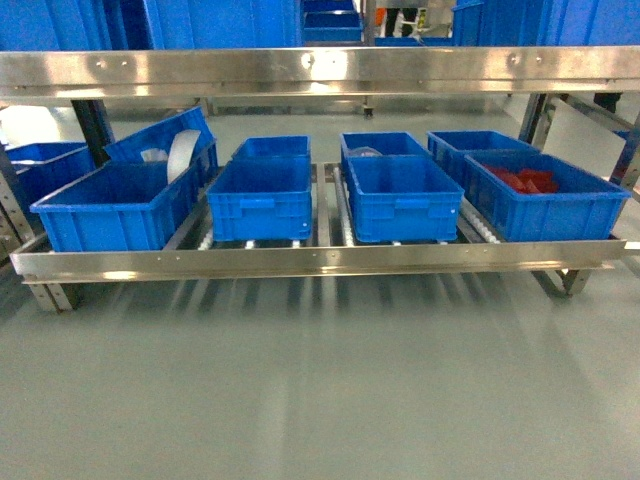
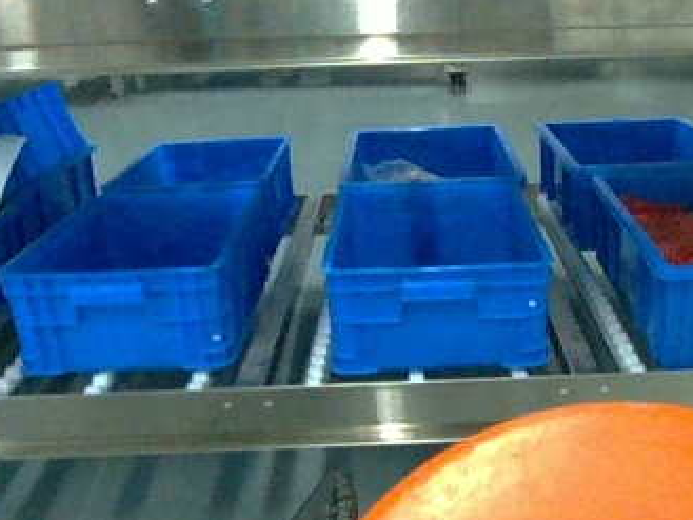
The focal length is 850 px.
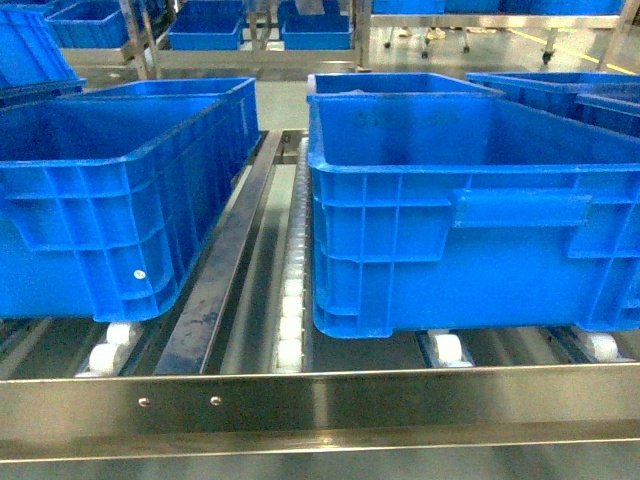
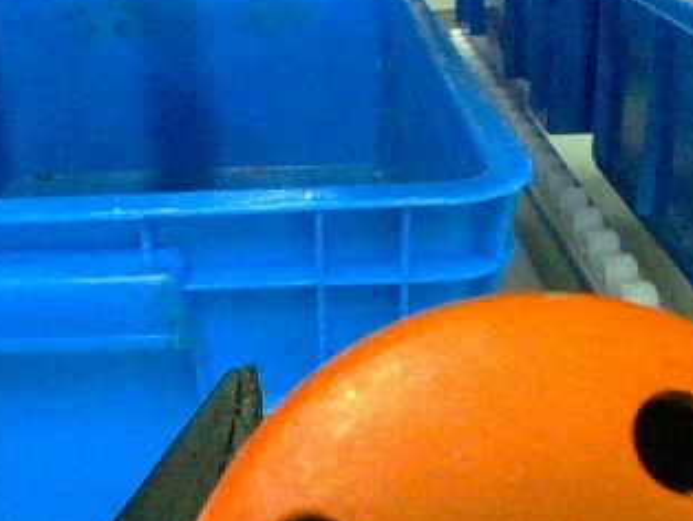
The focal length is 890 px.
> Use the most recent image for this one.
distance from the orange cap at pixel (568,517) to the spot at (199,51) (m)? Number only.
0.62
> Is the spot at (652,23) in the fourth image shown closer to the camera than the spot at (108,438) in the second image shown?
yes
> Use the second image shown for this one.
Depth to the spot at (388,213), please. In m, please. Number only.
1.56
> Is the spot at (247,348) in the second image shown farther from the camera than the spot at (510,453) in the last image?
yes
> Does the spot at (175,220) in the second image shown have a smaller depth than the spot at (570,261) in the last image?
no
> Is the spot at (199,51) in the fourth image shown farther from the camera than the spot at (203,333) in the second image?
no
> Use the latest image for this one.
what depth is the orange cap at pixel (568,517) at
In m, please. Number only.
0.07
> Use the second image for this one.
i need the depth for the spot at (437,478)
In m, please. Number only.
0.08
